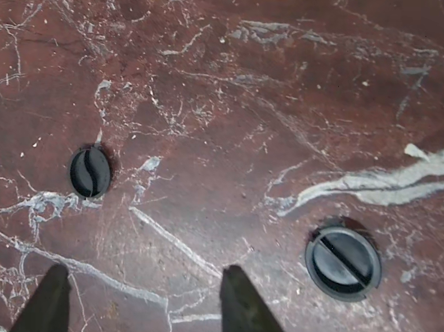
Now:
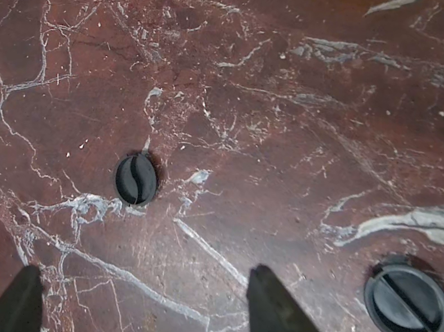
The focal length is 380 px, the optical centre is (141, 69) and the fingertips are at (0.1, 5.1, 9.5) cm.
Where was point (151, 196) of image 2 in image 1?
[105, 187]
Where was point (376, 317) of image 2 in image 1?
[317, 277]
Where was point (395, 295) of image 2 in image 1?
[332, 255]
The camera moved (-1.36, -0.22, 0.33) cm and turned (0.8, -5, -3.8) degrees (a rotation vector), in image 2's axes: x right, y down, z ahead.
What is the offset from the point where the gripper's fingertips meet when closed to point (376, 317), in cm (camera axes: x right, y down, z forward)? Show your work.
In image 1: (317, 277)
Lens distortion: small
With the camera's turn undone = (317, 277) rotated by (-0.8, 5, 3.8) degrees = (345, 306)
Parallax in x = 345 - 376 = -31 px
Pixels from centre = 345 - 141 = 204 px
Depth = (focal length * move right - pixels from centre * move ahead) / parallax = (380 * (-1.36) - 204 * 0.33) / (-31) = (-516.8 - 67.32) / (-31) = -584.12 / (-31) = 18.8 cm
Right of the camera ≈ 11.7 cm
Down from the camera ≈ 11.5 cm
Offset = (right, down, depth) - fingertips = (11.7, 11.5, 18.8) - (0.1, 5.1, 9.5) = (11.6, 6.4, 9.3) cm
Would the fingertips close on that exact spot? no
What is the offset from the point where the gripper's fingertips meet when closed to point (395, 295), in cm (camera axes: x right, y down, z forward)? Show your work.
In image 1: (332, 255)
Lens distortion: small
With the camera's turn undone = (332, 255) rotated by (-0.8, 5, 3.8) degrees = (363, 285)
Parallax in x = 363 - 395 = -32 px
Pixels from centre = 363 - 141 = 222 px
Depth = (focal length * move right - pixels from centre * move ahead) / parallax = (380 * (-1.36) - 222 * 0.33) / (-32) = (-516.8 - 73.26) / (-32) = -590.06 / (-32) = 18.4 cm
Right of the camera ≈ 12.3 cm
Down from the camera ≈ 10.3 cm
Offset = (right, down, depth) - fingertips = (12.3, 10.3, 18.4) - (0.1, 5.1, 9.5) = (12.2, 5.2, 8.9) cm
Would the fingertips close on that exact spot? no
